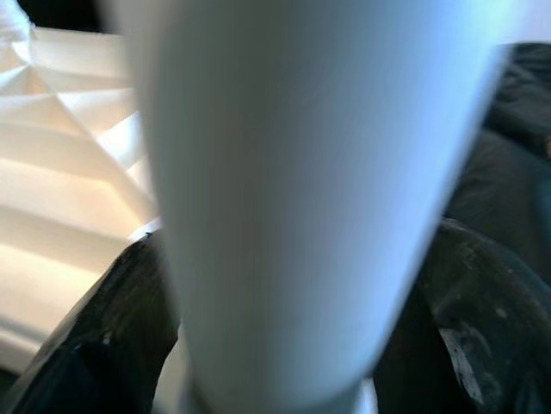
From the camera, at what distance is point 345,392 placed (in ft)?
0.201

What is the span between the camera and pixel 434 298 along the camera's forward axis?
6.8 cm

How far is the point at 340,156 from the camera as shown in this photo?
0.050 meters

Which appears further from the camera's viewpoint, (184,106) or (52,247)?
(52,247)

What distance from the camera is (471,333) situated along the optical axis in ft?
0.205

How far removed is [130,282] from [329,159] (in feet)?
0.149

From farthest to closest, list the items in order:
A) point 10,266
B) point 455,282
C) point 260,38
point 10,266, point 455,282, point 260,38

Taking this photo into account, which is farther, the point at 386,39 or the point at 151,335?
the point at 151,335

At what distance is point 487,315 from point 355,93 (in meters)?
0.045

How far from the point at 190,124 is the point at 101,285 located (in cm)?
3.8

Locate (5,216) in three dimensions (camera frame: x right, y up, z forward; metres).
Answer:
(-0.120, -0.006, 0.154)

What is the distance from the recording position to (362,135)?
51mm

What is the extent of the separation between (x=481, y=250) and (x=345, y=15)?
0.050 meters

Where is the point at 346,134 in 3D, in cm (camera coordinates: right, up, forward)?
(1.0, 1.0, 5.0)

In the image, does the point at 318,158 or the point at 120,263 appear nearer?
the point at 318,158

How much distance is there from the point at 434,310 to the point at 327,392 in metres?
0.026

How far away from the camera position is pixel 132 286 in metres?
0.067

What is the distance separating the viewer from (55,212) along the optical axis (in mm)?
154

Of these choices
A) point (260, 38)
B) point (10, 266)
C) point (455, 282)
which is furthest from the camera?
point (10, 266)

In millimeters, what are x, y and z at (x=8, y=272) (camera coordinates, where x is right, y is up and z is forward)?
(-99, -26, 128)

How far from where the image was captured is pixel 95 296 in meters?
0.065

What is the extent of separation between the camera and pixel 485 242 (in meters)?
0.069

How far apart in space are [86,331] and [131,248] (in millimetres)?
20
